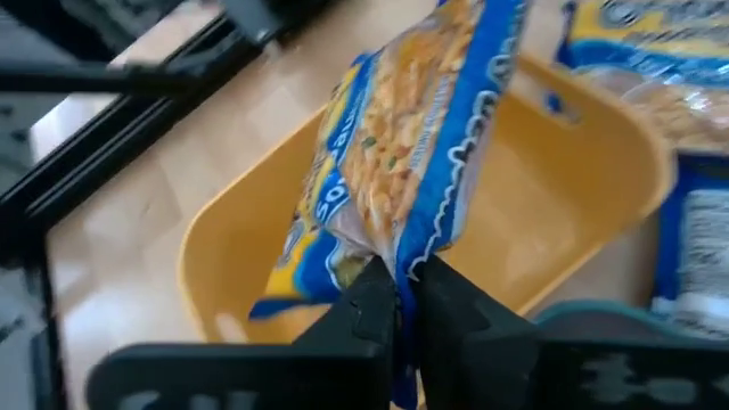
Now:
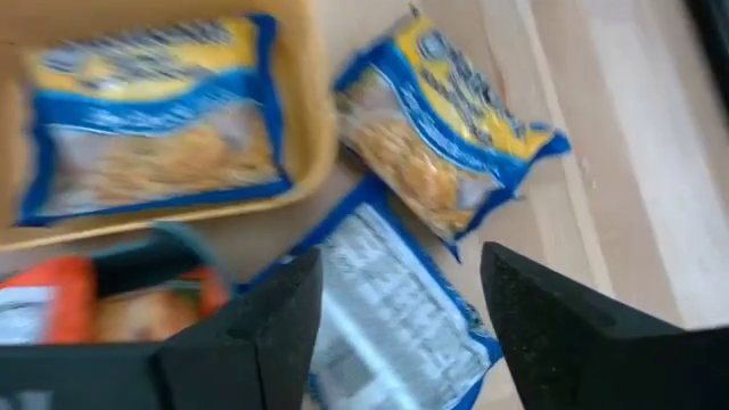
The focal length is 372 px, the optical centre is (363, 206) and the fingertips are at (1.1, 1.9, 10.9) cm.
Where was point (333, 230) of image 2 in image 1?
[685, 240]
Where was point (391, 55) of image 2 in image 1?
[579, 51]
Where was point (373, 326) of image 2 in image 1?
out of view
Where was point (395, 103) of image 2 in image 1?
[634, 78]
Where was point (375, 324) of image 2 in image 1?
out of view
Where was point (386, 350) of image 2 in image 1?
out of view
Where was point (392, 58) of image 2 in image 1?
[584, 52]
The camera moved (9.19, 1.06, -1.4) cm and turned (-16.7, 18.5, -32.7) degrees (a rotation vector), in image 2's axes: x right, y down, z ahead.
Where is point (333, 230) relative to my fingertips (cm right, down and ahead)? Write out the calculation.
In image 1: (685, 240)
Lens distortion: small
Without the rotation = (685, 240) rotated by (16.7, -18.5, 32.7) degrees = (488, 245)
Parallax in x = 488 - 333 = 155 px
Pixels from centre = 488 - 363 = 125 px
Depth = (focal length * move right - pixels from centre * move ahead) / parallax = (372 * 9.19 - 125 * (-1.4)) / 155 = (3418.68 - (-175)) / 155 = 3593.68 / 155 = 23.2 cm
Right of the camera = (x - centre x) * depth / focal length = (333 - 363) * 23.2 / 372 = -1.9 cm
Down from the camera = (y - centre y) * depth / focal length = (230 - 206) * 23.2 / 372 = 1.5 cm
From the fingertips = (right, down, depth) - fingertips = (-1.9, 1.5, 23.2) - (1.1, 1.9, 10.9) = (-3.0, -0.4, 12.3) cm
Would the fingertips close on that exact spot? no
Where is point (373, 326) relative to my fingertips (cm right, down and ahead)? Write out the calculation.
In image 1: out of view, so can't triangulate
Depth ≈ 20.5 cm
Right of the camera = (x - centre x) * depth / focal length = (373 - 363) * 20.5 / 372 = 0.6 cm
Down from the camera = (y - centre y) * depth / focal length = (326 - 206) * 20.5 / 372 = 6.6 cm
From the fingertips = (right, down, depth) - fingertips = (0.6, 6.6, 20.5) - (1.1, 1.9, 10.9) = (-0.5, 4.7, 9.6) cm
Would the fingertips close on that exact spot? no
